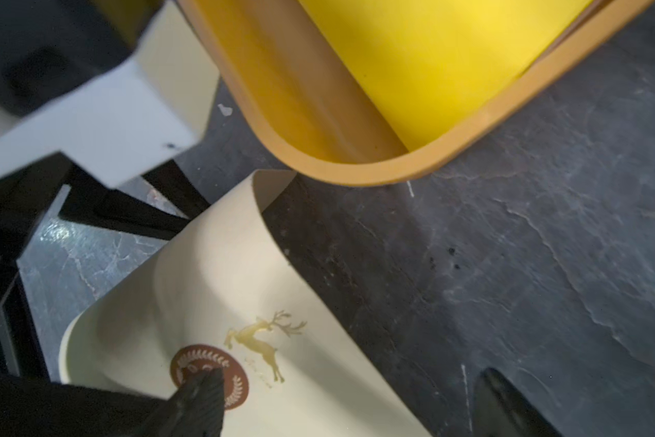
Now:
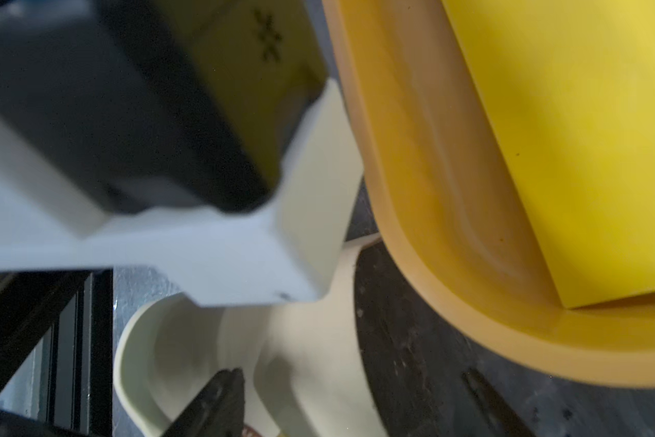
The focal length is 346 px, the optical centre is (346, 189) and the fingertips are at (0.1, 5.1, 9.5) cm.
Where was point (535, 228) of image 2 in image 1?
[391, 124]
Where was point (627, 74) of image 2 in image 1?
out of view
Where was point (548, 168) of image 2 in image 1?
[386, 76]
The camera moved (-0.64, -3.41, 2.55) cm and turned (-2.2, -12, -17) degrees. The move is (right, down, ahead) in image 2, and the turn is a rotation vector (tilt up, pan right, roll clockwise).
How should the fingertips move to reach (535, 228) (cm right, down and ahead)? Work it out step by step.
Same point in image 1: (391, 124)
Lens distortion: small, but non-square pixels can throw off triangulation
Depth by eye ≈ 12.3 cm
Right of the camera = (x − centre x) × depth / focal length = (535 − 346) × 12.3 / 346 = 6.7 cm
Down from the camera = (y − centre y) × depth / focal length = (228 − 189) × 12.3 / 346 = 1.4 cm
From the fingertips = (right, down, depth) − fingertips = (6.7, 1.4, 12.3) − (0.1, 5.1, 9.5) = (6.6, -3.7, 2.8) cm
If I closed now, would that point be between the fingertips? no
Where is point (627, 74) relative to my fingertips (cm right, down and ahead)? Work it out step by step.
Same point in image 1: out of view, so can't triangulate
Depth by eye ≈ 10.1 cm
Right of the camera ≈ 8.2 cm
Down from the camera ≈ -3.1 cm
From the fingertips = (right, down, depth) − fingertips = (8.2, -3.1, 10.1) − (0.1, 5.1, 9.5) = (8.1, -8.2, 0.6) cm
If I closed now, would that point be between the fingertips? no
